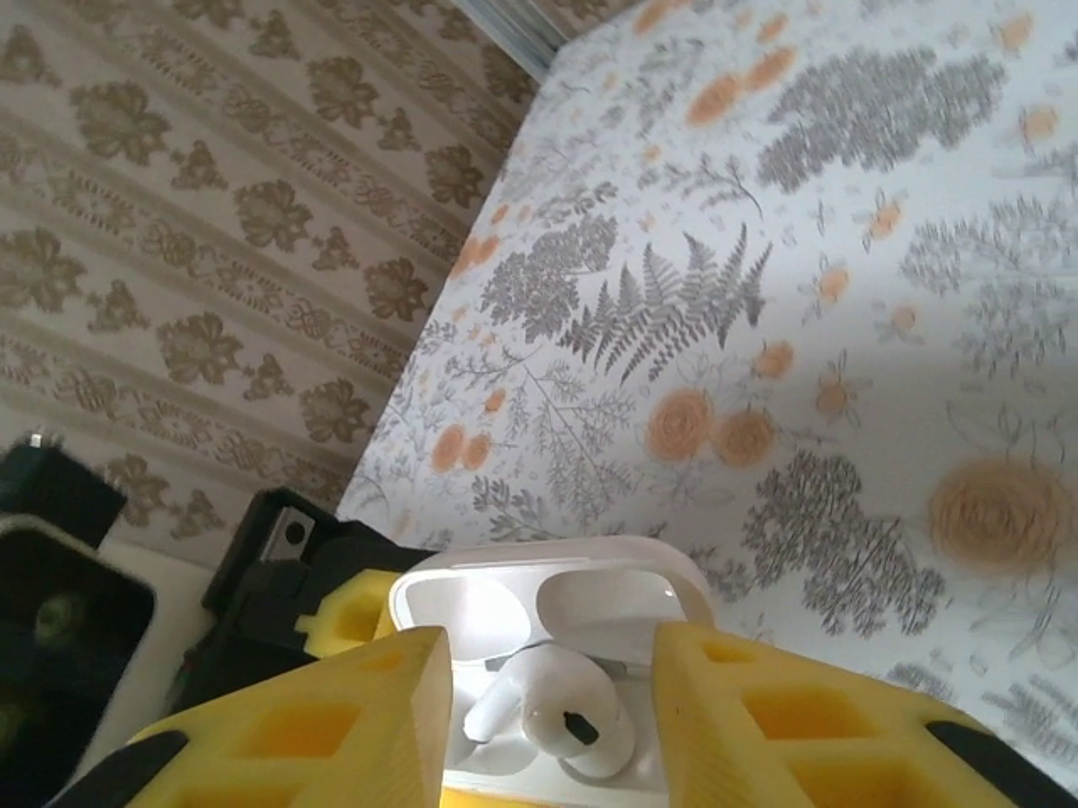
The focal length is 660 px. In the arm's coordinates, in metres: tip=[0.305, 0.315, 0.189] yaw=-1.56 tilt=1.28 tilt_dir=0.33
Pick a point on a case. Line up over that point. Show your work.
Case: pixel (539, 600)
Spot straight below the gripper: (635, 680)
Offset right in the image ≈ -0.007 m
Offset up in the image ≈ 0.012 m
Image right, in the arm's axes = (cos(yaw), sin(yaw)) = (cos(-1.56), sin(-1.56)) = (0.011, -1.000)
Image up, in the arm's axes = (-sin(yaw), cos(yaw)) = (1.000, 0.011)
Move = offset right * image right + offset up * image up = -0.007 * (0.011, -1.000) + 0.012 * (1.000, 0.011) = (0.012, 0.007) m
Goal = tip + move = (0.305, 0.315) + (0.012, 0.007) = (0.317, 0.322) m
Length of the move = sqrt(0.012^2 + 0.007^2) = 0.014 m
Already lined up (within 0.02 m)? 0.014 < 0.02, so yes
